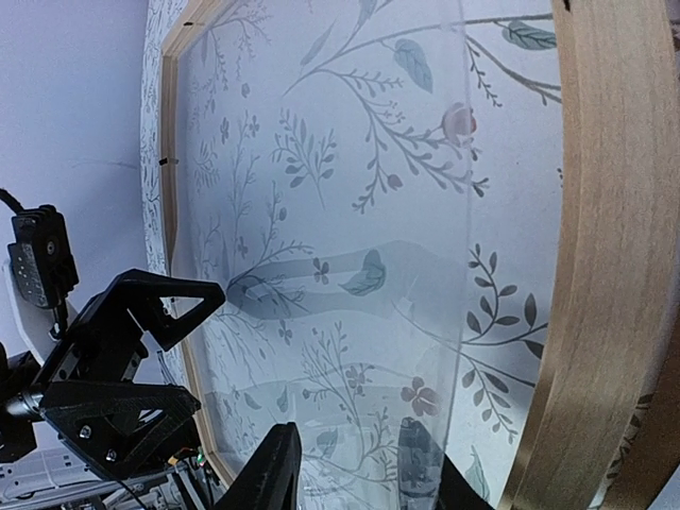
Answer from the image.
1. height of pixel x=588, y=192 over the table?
Approximately 1.0 inches.
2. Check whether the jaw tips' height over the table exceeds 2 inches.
Nope.
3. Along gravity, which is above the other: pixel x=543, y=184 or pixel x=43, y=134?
Pixel x=43, y=134.
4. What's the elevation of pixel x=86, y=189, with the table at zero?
Approximately 3.7 inches.
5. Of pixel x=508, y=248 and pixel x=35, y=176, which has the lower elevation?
Pixel x=508, y=248.
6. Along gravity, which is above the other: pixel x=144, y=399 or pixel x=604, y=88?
Pixel x=144, y=399.
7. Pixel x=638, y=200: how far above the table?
Approximately 1.0 inches.
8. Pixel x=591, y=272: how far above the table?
Approximately 1.0 inches.
